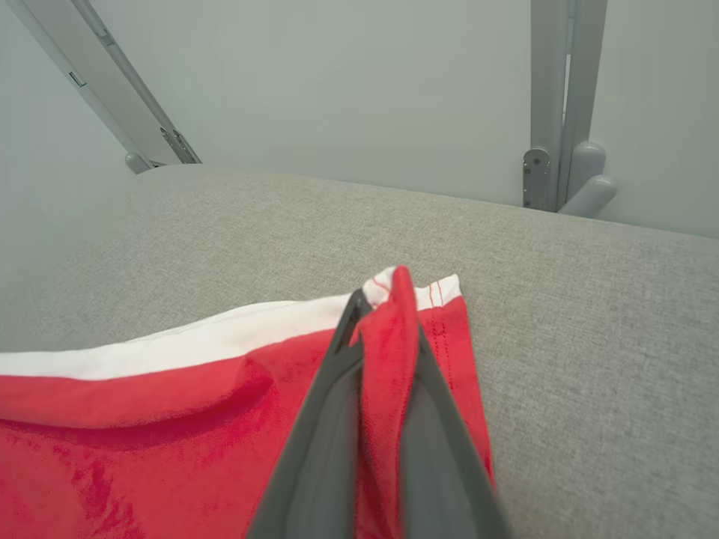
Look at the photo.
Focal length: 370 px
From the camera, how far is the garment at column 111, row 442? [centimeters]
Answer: 19.0 centimeters
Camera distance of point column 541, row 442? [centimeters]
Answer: 13.9 centimeters
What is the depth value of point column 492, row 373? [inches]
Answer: 6.4 inches
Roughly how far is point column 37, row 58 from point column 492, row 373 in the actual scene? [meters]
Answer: 1.000 meters
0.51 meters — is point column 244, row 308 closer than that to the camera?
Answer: yep
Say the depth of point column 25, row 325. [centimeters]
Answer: 33.0 centimeters
